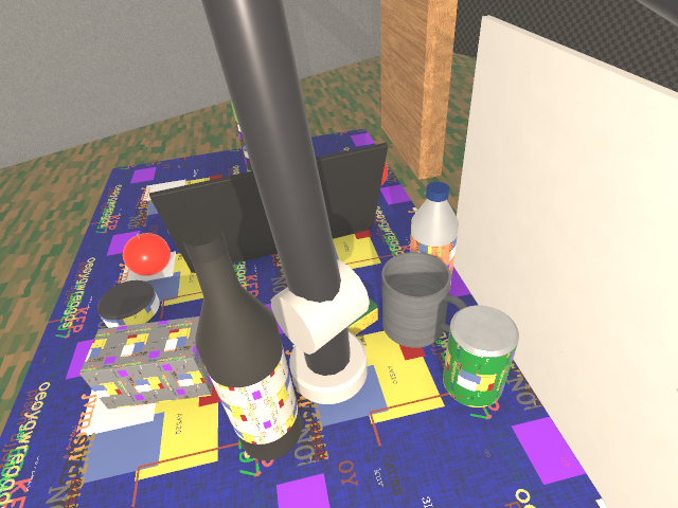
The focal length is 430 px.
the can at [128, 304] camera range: 65.3 centimeters
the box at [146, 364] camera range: 50.7 centimeters
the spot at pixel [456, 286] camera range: 68.1 centimeters
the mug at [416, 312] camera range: 54.9 centimeters
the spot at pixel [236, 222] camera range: 66.6 centimeters
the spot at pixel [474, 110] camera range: 118.3 centimeters
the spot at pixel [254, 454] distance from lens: 48.5 centimeters
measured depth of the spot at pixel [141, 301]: 65.7 centimeters
